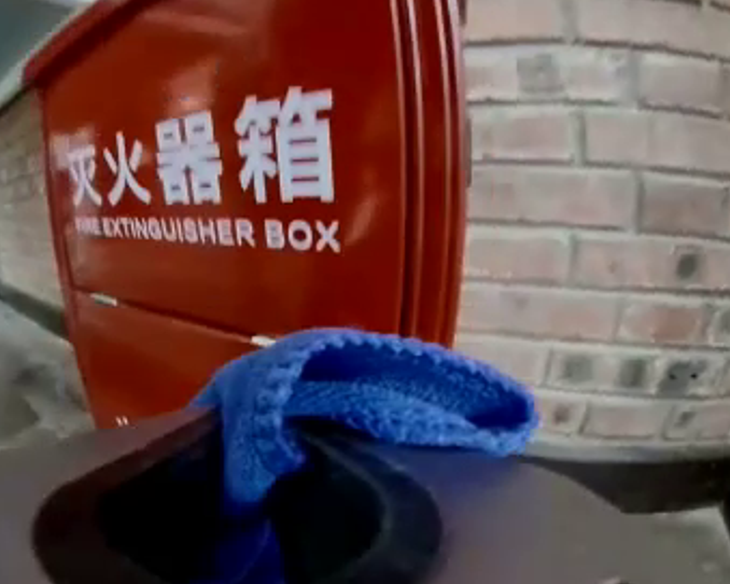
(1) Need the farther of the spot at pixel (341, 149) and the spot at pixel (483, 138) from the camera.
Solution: That would be the spot at pixel (483, 138).
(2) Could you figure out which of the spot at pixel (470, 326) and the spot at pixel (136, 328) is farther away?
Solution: The more distant is the spot at pixel (470, 326).
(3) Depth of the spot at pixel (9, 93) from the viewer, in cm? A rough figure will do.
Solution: I'd say 39 cm.
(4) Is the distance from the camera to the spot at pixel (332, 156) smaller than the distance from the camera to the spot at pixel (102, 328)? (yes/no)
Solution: Yes
